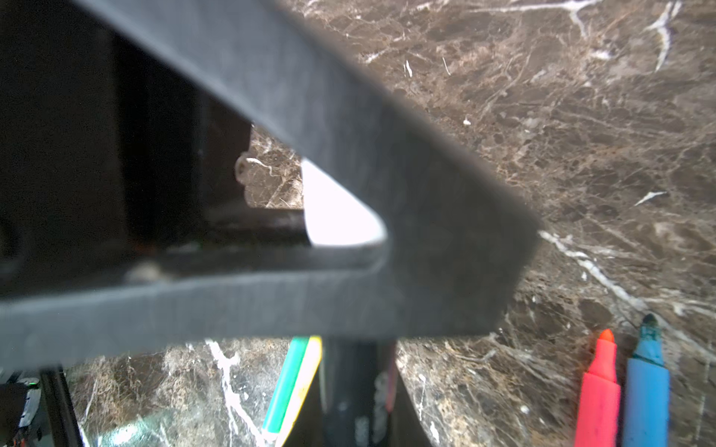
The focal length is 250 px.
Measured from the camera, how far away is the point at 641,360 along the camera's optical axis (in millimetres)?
135

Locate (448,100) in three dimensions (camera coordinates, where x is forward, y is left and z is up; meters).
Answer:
(0.255, -0.093, 0.116)

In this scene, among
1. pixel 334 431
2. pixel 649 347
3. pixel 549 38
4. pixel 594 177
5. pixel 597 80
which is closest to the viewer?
pixel 334 431

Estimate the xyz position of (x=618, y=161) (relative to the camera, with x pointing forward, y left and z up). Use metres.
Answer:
(0.181, -0.190, 0.041)

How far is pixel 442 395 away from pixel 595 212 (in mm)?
159

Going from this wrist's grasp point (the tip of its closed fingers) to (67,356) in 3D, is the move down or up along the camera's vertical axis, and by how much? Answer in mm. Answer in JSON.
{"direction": "up", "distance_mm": 32}

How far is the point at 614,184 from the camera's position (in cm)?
17.7

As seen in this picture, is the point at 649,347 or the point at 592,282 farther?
the point at 592,282

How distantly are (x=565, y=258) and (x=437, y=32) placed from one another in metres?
0.267

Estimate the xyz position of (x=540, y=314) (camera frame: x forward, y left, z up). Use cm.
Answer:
(16.6, -12.1, -5.7)

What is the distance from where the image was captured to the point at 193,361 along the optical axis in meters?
0.253

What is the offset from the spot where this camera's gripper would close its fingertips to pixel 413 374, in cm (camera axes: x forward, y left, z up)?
(8.4, -4.0, -5.1)

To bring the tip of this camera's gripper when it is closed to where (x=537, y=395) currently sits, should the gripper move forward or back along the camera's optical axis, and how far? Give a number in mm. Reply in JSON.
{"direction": "forward", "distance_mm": 57}

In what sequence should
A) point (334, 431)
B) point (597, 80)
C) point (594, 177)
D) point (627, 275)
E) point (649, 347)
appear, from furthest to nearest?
point (597, 80), point (594, 177), point (627, 275), point (649, 347), point (334, 431)

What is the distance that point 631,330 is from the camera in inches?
5.82

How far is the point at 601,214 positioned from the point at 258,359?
11.45 inches

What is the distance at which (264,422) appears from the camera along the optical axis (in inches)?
7.57

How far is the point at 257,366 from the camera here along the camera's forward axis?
22.5 cm

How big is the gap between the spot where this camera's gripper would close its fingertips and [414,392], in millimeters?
107

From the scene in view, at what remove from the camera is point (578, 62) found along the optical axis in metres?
0.219

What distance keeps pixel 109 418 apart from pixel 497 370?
0.385 meters

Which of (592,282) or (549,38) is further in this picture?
(549,38)

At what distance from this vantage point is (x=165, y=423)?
24.0 cm

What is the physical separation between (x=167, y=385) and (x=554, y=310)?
35.0cm

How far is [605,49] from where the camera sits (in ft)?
0.704

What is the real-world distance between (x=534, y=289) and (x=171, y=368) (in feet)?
1.121

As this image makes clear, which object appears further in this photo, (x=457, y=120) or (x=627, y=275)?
(x=457, y=120)
